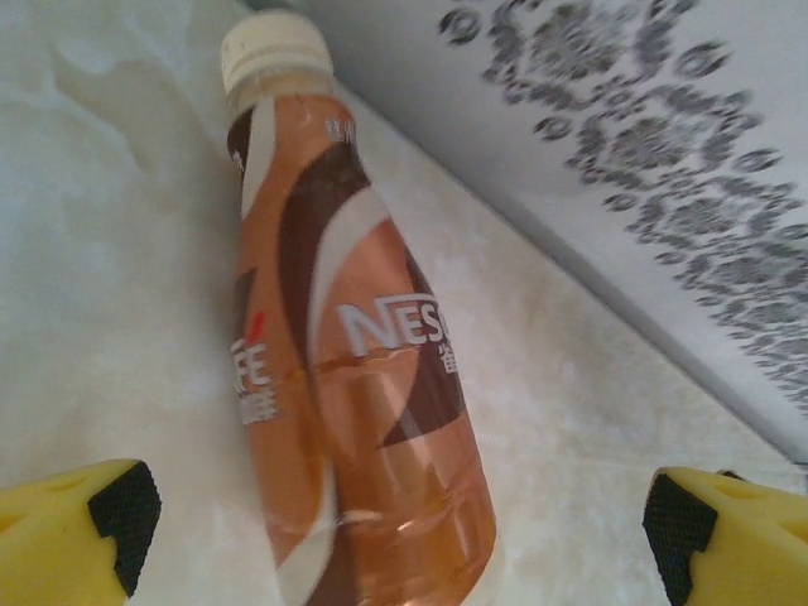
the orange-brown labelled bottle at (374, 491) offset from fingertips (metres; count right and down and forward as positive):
-0.006, 0.012, 0.011
